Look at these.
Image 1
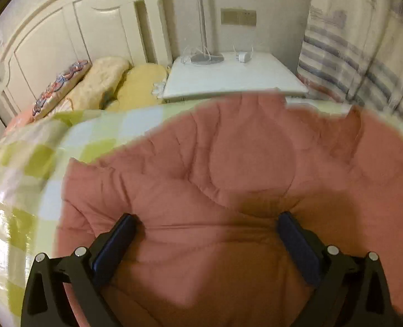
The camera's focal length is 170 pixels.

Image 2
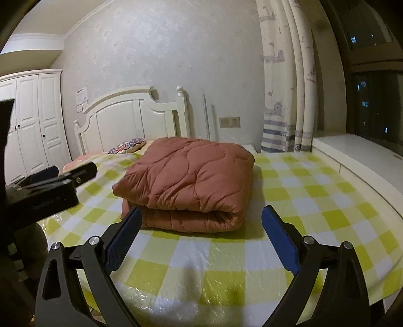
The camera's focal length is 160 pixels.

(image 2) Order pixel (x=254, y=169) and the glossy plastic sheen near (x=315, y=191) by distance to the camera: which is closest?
glossy plastic sheen near (x=315, y=191)
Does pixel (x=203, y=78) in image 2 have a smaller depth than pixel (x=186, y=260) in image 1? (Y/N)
N
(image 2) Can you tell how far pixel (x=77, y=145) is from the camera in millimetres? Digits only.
1726
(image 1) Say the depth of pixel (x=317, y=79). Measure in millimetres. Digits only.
524
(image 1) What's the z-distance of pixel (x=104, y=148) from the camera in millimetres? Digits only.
195
